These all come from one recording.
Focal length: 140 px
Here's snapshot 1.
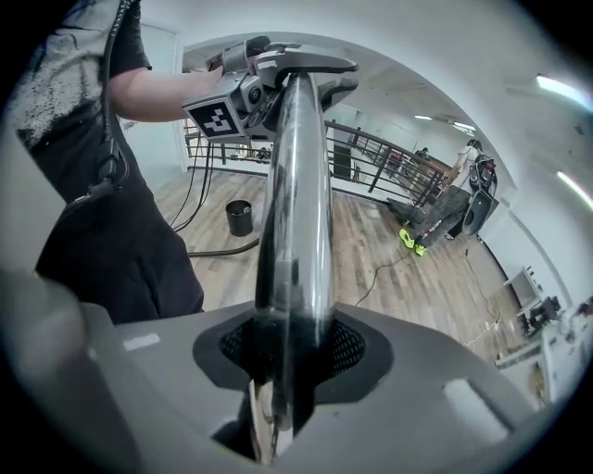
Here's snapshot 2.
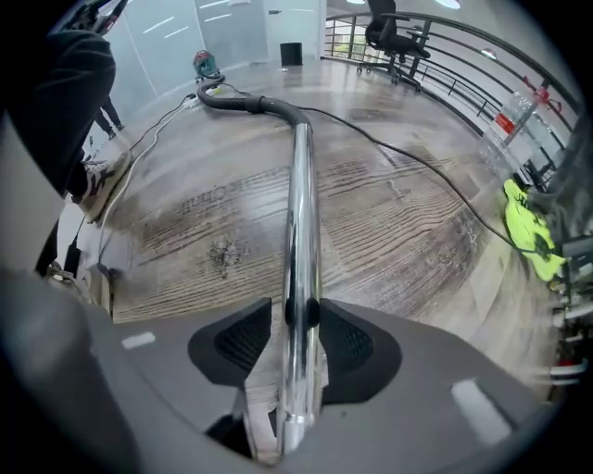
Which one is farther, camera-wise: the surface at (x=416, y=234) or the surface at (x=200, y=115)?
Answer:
the surface at (x=200, y=115)
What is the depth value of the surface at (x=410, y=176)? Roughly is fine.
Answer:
approx. 0.2 meters
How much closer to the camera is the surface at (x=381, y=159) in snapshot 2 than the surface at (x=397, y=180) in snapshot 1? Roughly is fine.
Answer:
3.0 meters
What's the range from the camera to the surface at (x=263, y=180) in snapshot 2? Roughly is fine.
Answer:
approx. 0.2 meters
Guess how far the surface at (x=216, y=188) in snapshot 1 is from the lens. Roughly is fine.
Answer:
approx. 1.7 meters
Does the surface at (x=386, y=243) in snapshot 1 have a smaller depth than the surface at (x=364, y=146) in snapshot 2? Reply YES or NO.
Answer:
NO
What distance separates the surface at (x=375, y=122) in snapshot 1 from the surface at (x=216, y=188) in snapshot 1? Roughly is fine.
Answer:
approx. 7.5 meters
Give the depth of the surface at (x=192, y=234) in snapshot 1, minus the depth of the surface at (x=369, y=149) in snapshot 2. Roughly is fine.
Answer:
0.9 meters
